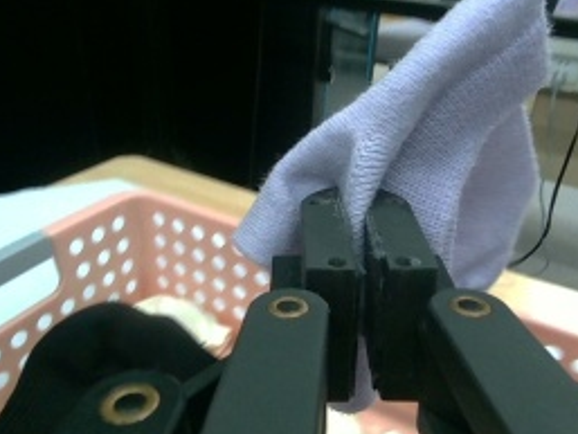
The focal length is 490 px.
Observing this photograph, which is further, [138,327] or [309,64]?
[309,64]

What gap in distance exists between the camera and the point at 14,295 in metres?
0.343

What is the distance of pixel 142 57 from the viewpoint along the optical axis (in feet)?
4.526

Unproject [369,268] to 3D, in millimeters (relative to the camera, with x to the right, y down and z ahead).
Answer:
(14, 9, 87)

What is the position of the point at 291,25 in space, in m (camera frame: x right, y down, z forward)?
(0.007, -0.520, 1.317)

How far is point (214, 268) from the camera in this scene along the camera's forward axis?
29.5cm

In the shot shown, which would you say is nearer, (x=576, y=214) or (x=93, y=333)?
(x=93, y=333)

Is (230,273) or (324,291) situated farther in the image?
(230,273)

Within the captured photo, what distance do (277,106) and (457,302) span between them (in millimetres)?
1388

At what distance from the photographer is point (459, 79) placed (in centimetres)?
9.4

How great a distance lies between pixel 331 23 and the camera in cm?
142.1

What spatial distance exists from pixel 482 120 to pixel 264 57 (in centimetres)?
129.2

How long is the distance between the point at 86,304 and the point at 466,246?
228mm

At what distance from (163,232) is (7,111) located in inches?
43.63

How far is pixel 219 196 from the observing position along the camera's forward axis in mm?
509

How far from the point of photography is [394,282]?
0.077 metres

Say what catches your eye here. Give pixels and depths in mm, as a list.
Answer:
- lilac knitted sock [444, 127]: 101 mm

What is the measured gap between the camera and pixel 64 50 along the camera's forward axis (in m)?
1.281
